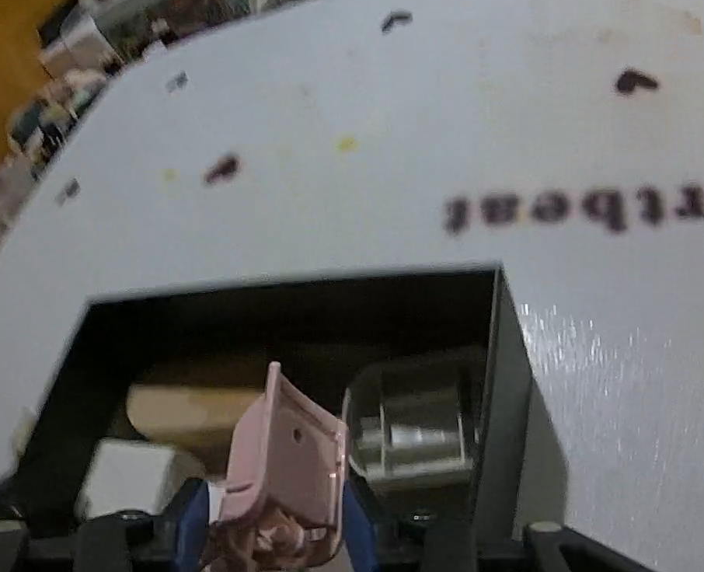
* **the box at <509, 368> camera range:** 17.8 cm.
